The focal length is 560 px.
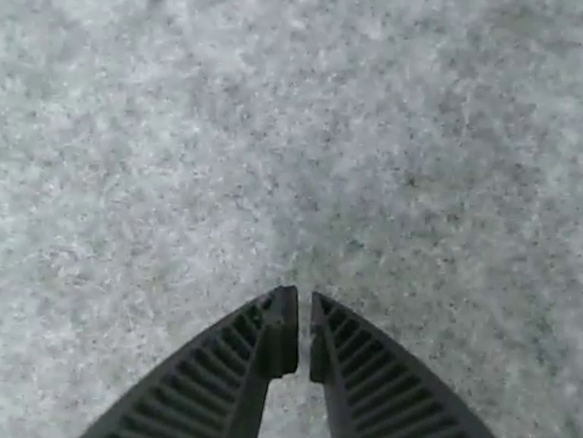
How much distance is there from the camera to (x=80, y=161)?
0.153 m

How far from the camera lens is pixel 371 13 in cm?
14.0

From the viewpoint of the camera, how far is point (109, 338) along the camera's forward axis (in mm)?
148

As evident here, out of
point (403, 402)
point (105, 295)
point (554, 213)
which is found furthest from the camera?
point (105, 295)

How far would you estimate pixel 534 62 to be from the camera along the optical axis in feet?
0.433

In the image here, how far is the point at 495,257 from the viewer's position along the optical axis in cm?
13.1

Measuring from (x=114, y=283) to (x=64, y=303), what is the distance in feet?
0.047

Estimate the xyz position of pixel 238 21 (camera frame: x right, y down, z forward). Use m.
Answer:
(-0.013, -0.051, 0.147)

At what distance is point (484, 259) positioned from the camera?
0.131m

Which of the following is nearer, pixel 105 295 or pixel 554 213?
pixel 554 213

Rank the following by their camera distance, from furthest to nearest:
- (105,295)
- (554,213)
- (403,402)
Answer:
1. (105,295)
2. (554,213)
3. (403,402)

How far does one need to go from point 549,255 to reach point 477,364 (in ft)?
0.101

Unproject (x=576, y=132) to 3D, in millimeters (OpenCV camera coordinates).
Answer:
(67, -21, 129)

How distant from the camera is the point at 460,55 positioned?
5.33 inches

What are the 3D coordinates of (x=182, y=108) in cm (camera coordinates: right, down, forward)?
(-2.8, -2.8, 14.8)

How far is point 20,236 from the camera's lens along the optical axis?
155mm

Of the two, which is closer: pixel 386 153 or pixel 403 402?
pixel 403 402

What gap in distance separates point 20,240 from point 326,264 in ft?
0.264

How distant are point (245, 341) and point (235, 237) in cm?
3.6

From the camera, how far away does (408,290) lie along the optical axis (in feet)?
0.440

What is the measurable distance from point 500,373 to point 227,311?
67mm

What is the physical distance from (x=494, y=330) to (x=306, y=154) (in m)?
0.062

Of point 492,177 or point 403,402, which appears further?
point 492,177
